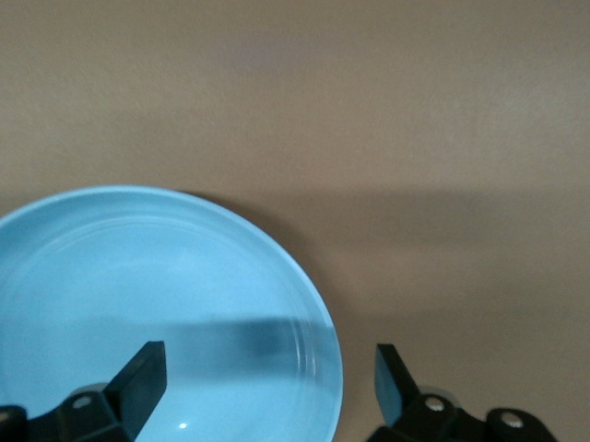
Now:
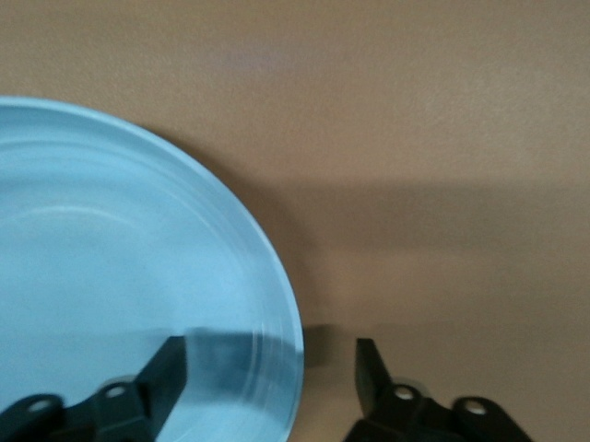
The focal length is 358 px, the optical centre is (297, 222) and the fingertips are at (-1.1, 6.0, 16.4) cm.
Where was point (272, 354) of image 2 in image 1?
[312, 336]
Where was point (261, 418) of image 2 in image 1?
[312, 390]
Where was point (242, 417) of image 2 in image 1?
[300, 390]
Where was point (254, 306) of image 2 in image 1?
[287, 300]
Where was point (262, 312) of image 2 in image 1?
[294, 304]
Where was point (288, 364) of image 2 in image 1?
[330, 346]
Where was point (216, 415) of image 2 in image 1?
[273, 390]
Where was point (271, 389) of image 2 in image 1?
[319, 366]
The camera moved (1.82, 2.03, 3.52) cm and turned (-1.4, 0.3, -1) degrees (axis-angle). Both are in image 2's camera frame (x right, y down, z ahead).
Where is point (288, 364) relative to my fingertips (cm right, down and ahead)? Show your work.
In image 1: (330, 346)
Lens distortion: small
With the camera's turn undone = (330, 346) rotated by (1.4, -0.3, 1) degrees = (326, 337)
Disparity in x = 326 - 288 = 38 px
Pixels from centre = 326 - 297 = 29 px
Depth = (focal length * move right - pixels from centre * move ahead) / disparity = (358 * 1.82 - 29 * 3.52) / 38 = (651.56 - 102.08) / 38 = 549.48 / 38 = 14.5 cm
Right of the camera = (x - centre x) * depth / focal length = (288 - 297) * 14.5 / 358 = -0.4 cm
Down from the camera = (y - centre y) * depth / focal length = (364 - 222) * 14.5 / 358 = 5.8 cm
Offset = (right, down, depth) - fingertips = (-0.4, 5.8, 14.5) - (-1.1, 6.0, 16.4) = (0.7, -0.2, -1.9) cm
Would closing now pinch that exact spot? yes
